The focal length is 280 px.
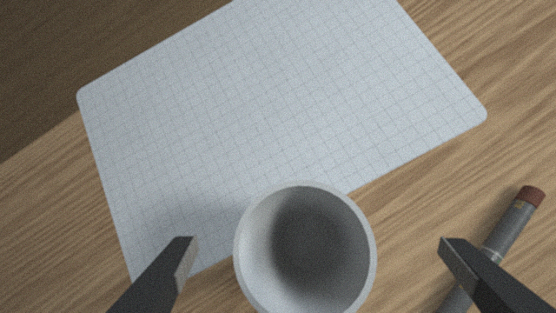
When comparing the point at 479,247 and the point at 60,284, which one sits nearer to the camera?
the point at 479,247

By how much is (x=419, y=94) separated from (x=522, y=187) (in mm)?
95

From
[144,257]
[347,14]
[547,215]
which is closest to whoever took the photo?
[547,215]

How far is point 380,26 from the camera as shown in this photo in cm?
24.2

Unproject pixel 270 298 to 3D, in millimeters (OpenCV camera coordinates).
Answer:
(-4, 72, 141)

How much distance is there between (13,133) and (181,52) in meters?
1.667

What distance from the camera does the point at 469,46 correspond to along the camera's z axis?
22.5 centimetres

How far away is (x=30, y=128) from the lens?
1384 mm

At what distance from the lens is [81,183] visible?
258 millimetres

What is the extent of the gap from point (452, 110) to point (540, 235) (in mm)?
102

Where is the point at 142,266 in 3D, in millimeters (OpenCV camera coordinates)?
(-111, 91, 229)

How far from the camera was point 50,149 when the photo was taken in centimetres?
27.4

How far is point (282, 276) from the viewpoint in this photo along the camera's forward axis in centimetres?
17.3

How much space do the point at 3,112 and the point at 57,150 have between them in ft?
5.547

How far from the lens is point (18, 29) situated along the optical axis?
1.564 m

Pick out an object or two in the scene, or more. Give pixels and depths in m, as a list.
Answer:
- cup (304, 250): 0.206 m
- marker (498, 242): 0.179 m

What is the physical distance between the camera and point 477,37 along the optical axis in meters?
0.226

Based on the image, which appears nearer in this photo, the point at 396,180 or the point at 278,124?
the point at 396,180
